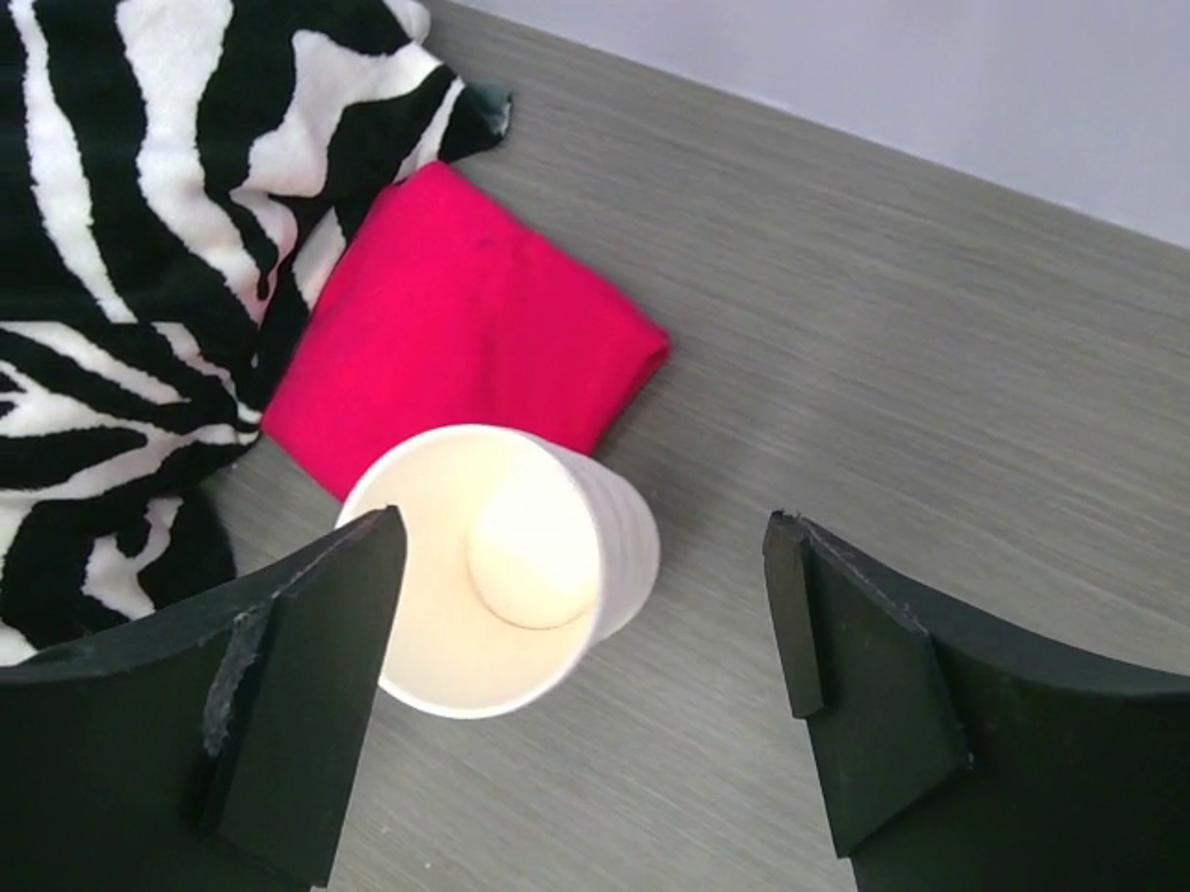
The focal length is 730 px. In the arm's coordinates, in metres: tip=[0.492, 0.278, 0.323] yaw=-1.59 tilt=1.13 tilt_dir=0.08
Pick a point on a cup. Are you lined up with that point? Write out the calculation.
Cup: at (534, 543)
Going straight down, the gripper lands at: (694, 597)
Offset right in the picture ≈ -0.035 m
Offset up in the picture ≈ 0.007 m
Picture right, in the arm's axes = (cos(yaw), sin(yaw)) = (cos(-1.59), sin(-1.59)) = (-0.019, -1.000)
Picture up, in the arm's axes = (-sin(yaw), cos(yaw)) = (1.000, -0.019)
Move = offset right × picture right + offset up × picture up = -0.035 × (-0.019, -1.000) + 0.007 × (1.000, -0.019) = (0.008, 0.035) m
New position = tip + move = (0.492, 0.278) + (0.008, 0.035) = (0.500, 0.313) m
Length of the move = √(0.008² + 0.035²) = 0.036 m
Lined up (within 0.02 m)? 0.036 ≥ 0.02, so no
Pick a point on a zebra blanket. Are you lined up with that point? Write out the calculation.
Zebra blanket: at (199, 149)
Going straight down, the gripper lands at: (694, 597)
Offset right in the picture ≈ -0.265 m
Offset up in the picture ≈ 0.243 m
Picture right, in the arm's axes = (cos(yaw), sin(yaw)) = (cos(-1.59), sin(-1.59)) = (-0.019, -1.000)
Picture up, in the arm's axes = (-sin(yaw), cos(yaw)) = (1.000, -0.019)
Move = offset right × picture right + offset up × picture up = -0.265 × (-0.019, -1.000) + 0.243 × (1.000, -0.019) = (0.248, 0.260) m
New position = tip + move = (0.492, 0.278) + (0.248, 0.260) = (0.740, 0.538) m
Length of the move = √(0.248² + 0.260²) = 0.359 m
Lined up (within 0.02 m)? 0.359 ≥ 0.02, so no
